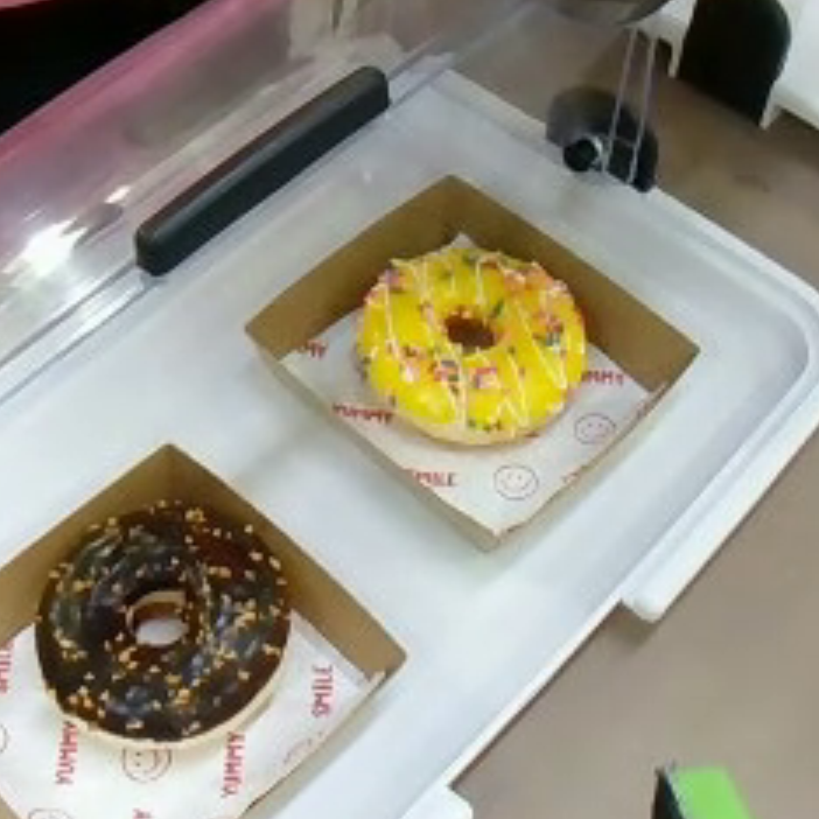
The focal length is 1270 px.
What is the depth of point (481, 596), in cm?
47.4
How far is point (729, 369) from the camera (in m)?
0.53
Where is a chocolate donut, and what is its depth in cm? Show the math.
Location: (176, 565)
Endpoints: (125, 738), (201, 509)
Apparent span = sqrt((201 - 125)**2 + (738 - 509)**2) = 241 px
Real span ~ 9.1 cm
Distance = focal length * real span / apparent span = 1270 * 9.1 / 241 = 48.0 cm
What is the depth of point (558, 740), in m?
0.45
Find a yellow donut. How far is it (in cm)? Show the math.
Location: (470, 337)
Endpoints: (358, 346), (586, 346)
Apparent span = 586 - 358 = 228 px
Real span ~ 9.4 cm
Distance = focal length * real span / apparent span = 1270 * 9.4 / 228 = 52.4 cm
